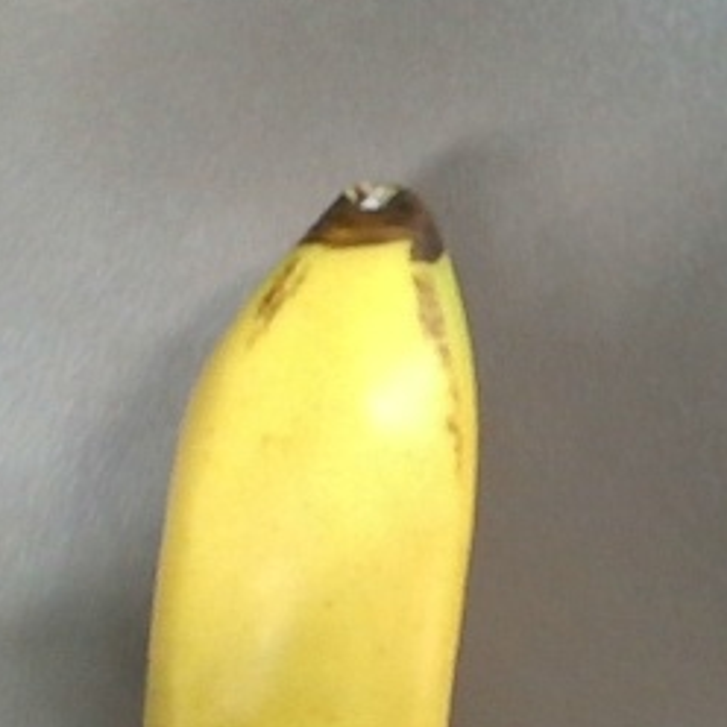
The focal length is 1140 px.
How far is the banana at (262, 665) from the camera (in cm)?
13.3
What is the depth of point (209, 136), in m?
0.16
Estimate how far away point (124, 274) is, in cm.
16.5
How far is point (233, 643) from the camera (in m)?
0.13
